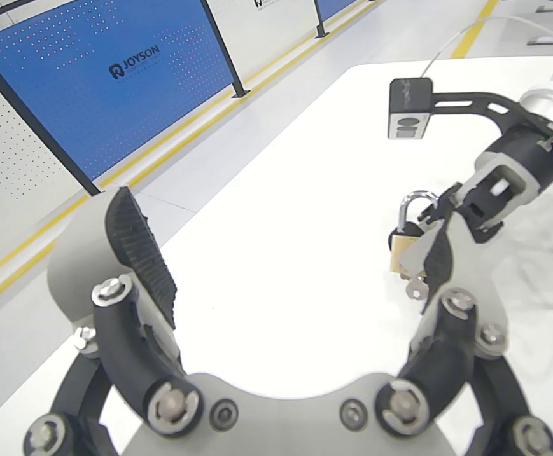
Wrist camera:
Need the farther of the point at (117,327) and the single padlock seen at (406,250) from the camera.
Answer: The single padlock seen at (406,250)
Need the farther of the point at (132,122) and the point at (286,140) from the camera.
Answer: The point at (132,122)
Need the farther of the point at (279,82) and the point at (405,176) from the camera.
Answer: The point at (279,82)
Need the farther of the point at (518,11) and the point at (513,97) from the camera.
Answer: The point at (518,11)
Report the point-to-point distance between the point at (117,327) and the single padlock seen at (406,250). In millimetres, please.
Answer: Roughly 231 millimeters
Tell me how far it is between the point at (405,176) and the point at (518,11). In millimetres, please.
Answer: Roughly 2994 millimeters
